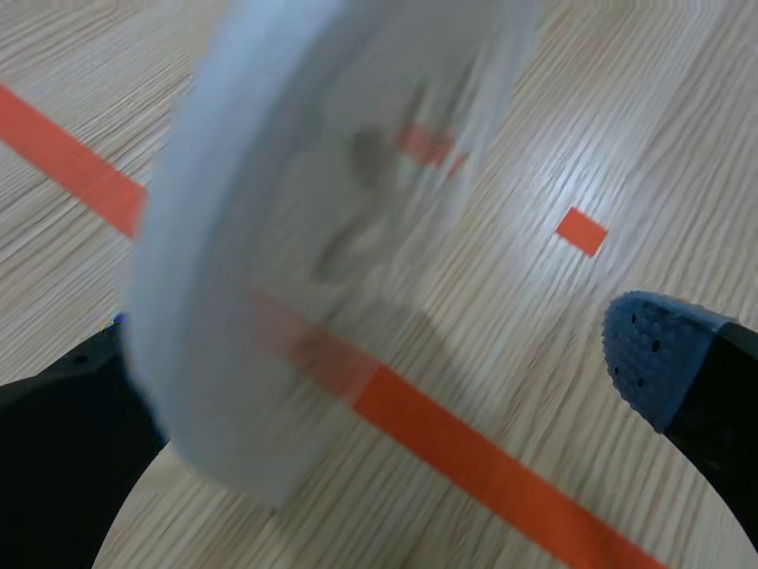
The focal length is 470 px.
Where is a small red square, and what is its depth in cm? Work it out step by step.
Location: (585, 234)
Edges: (564, 219), (600, 244)
Apparent size = √((600 − 564)² + (244 − 219)²) = 44 px
Physical size ≈ 1.9 cm
Depth = focal length × physical size ÷ apparent size = 470 × 1.9 ÷ 44 = 20.3 cm
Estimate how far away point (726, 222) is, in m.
0.22
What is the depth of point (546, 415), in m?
0.17
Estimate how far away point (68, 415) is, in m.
0.07
